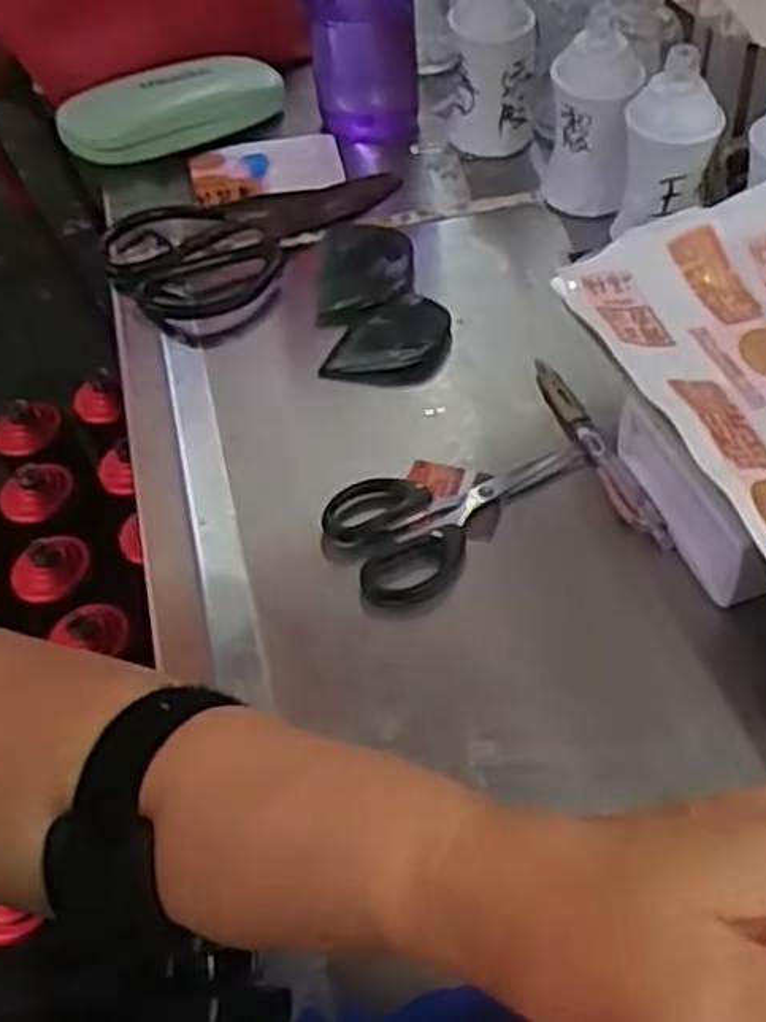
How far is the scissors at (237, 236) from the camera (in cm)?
62.5
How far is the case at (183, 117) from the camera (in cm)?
68.1
